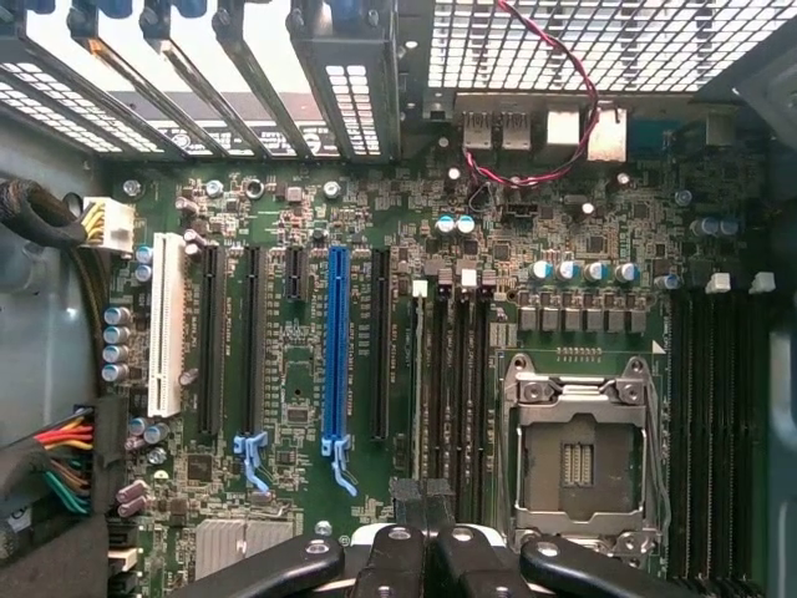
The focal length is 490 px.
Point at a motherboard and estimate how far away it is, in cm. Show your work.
Position in the image: (336, 330)
Endpoints: (106, 379), (671, 350)
Size in the image = √((671 − 106)² + (379 − 350)²) = 566 px
Real size ≈ 27.3 cm
Depth = focal length × real size / size in the image = 490 × 27.3 / 566 = 23.6 cm
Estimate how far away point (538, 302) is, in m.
0.238
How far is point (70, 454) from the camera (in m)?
0.211
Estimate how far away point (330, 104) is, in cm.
17.4
